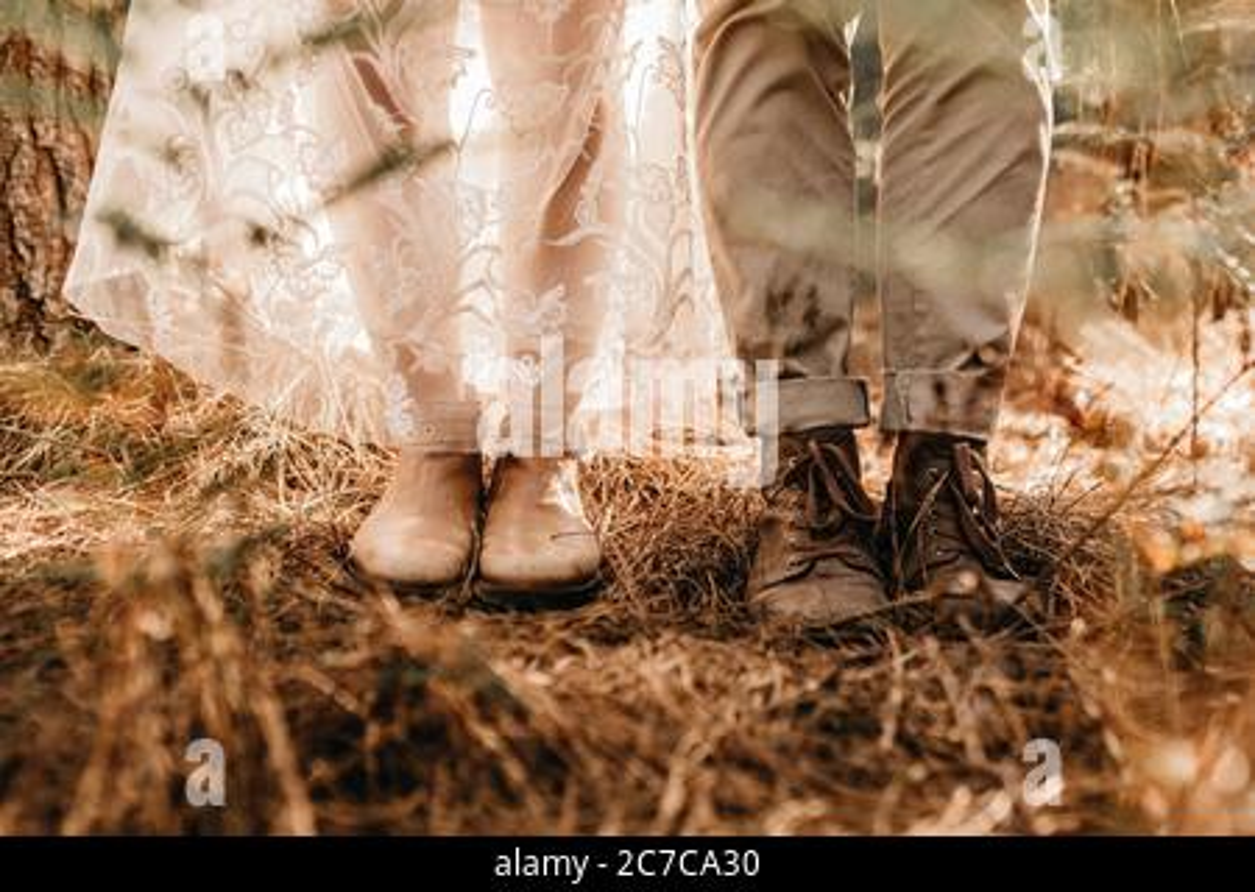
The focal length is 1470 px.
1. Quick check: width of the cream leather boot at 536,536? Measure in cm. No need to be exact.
9 centimetres
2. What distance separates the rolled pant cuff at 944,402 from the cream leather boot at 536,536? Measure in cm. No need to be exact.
34 centimetres
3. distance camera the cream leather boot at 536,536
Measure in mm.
1192 millimetres
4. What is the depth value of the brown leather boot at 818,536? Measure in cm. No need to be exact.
116 centimetres
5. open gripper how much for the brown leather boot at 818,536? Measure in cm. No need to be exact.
9 centimetres
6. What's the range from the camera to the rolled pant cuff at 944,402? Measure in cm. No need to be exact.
115 centimetres
